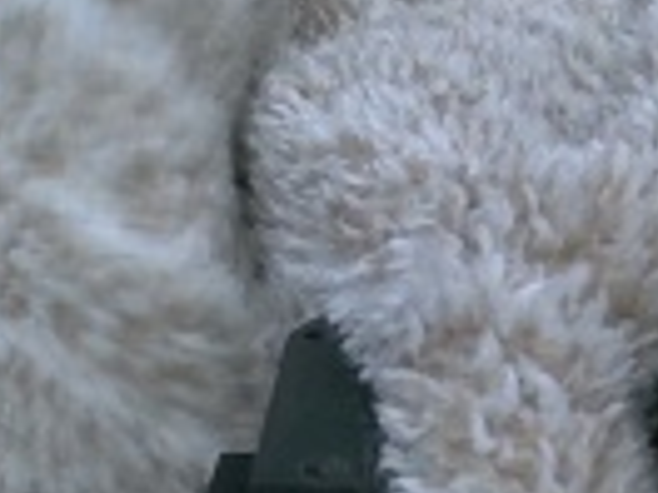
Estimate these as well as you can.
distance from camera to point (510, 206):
0.09 meters
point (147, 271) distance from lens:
0.11 meters
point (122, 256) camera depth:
0.11 meters
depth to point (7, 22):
0.12 meters
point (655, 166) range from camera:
0.09 meters
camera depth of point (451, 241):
0.09 meters
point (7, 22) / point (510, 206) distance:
0.06 meters
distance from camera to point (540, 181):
0.09 meters
